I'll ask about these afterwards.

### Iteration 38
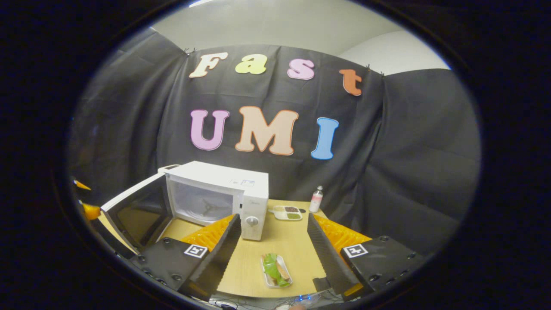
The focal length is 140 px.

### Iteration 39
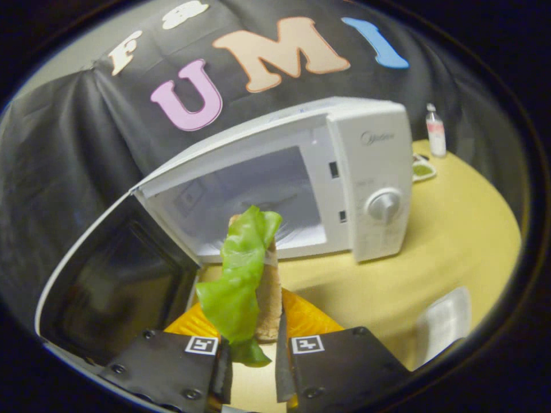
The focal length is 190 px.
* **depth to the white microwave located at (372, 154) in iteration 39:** 16 cm
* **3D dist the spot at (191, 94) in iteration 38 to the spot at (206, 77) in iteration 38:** 18 cm
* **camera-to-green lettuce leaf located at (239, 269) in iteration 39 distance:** 10 cm
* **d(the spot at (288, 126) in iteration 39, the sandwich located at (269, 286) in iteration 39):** 17 cm
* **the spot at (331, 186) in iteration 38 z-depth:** 95 cm
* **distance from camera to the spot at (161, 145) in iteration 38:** 82 cm
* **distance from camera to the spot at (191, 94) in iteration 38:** 80 cm
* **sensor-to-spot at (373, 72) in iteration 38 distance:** 82 cm
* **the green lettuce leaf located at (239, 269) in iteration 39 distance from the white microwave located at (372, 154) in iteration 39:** 17 cm
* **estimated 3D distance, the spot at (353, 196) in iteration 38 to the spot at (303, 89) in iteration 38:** 102 cm
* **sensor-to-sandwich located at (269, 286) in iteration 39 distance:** 11 cm
